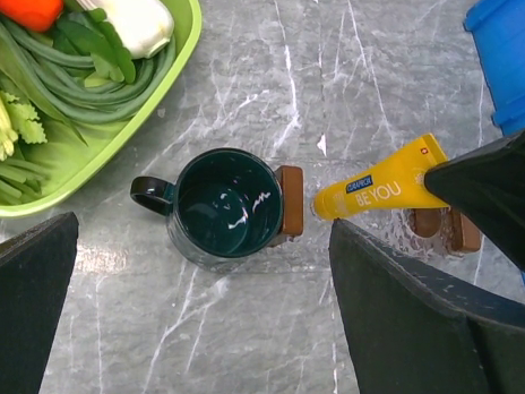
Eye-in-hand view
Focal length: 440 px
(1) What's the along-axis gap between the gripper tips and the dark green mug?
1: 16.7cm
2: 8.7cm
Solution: 1
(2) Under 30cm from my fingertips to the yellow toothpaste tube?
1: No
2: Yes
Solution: 2
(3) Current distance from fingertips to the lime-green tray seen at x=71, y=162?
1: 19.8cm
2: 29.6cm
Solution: 2
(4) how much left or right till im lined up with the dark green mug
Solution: 0.7cm right
